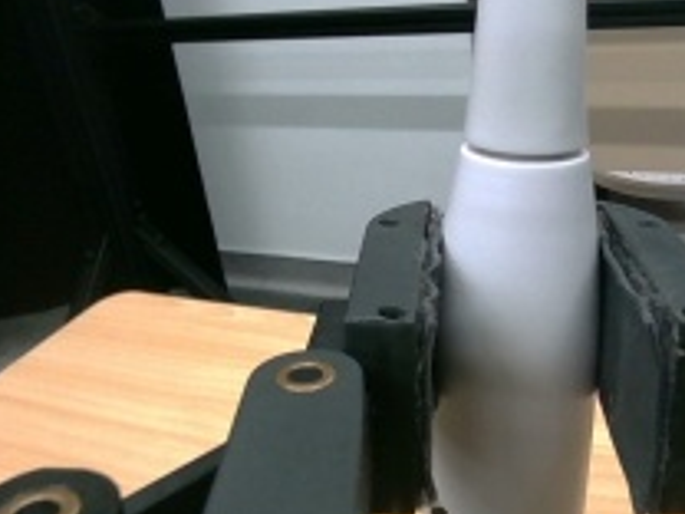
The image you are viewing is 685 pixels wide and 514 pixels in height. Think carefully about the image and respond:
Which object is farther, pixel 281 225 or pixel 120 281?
pixel 281 225

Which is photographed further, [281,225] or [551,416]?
[281,225]

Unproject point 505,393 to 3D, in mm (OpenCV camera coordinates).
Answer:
(21, 18, 92)

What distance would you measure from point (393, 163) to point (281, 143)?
0.882 ft

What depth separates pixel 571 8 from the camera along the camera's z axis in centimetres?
8.2

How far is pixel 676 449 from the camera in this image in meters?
0.072

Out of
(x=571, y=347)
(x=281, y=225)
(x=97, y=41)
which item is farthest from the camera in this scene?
(x=281, y=225)

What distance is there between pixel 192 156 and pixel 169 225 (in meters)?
0.169

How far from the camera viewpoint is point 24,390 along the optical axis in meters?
0.537

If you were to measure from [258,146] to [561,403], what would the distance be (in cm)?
158.8

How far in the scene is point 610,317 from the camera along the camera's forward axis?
3.47 inches

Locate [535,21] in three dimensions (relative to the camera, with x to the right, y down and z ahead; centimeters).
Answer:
(2.3, -2.8, 8.1)

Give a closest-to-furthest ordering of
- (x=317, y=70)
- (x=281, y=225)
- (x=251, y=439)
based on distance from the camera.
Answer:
(x=251, y=439) → (x=317, y=70) → (x=281, y=225)

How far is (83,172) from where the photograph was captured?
4.743 ft

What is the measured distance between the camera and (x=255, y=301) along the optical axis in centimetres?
170.8

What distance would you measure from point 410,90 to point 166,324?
0.944 metres

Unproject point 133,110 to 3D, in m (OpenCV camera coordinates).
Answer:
(-0.402, -0.289, 1.462)

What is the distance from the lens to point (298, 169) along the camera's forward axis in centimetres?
162.4

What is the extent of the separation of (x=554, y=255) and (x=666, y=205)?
1848mm

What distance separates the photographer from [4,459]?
0.473 m

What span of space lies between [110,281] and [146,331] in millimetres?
1025

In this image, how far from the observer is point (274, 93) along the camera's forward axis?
1556mm

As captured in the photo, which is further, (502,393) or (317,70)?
(317,70)
